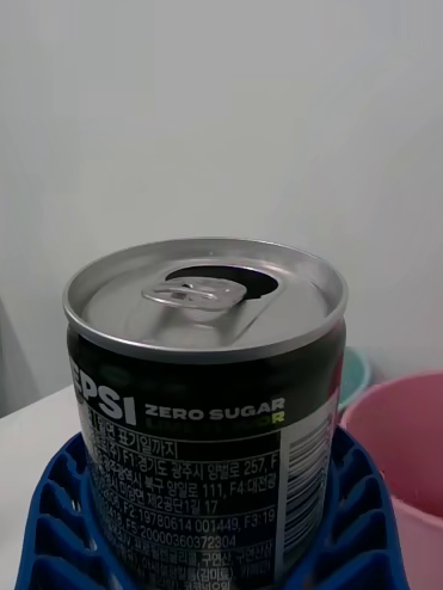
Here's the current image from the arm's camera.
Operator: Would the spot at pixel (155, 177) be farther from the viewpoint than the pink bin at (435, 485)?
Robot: yes
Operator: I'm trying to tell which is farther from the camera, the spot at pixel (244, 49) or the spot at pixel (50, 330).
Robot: the spot at pixel (50, 330)
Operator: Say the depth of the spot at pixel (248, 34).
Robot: 44 centimeters
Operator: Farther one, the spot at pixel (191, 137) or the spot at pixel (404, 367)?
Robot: the spot at pixel (191, 137)
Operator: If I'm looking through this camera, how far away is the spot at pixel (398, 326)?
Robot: 42 centimeters
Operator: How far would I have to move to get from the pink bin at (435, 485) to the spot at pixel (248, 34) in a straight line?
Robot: 44 centimeters
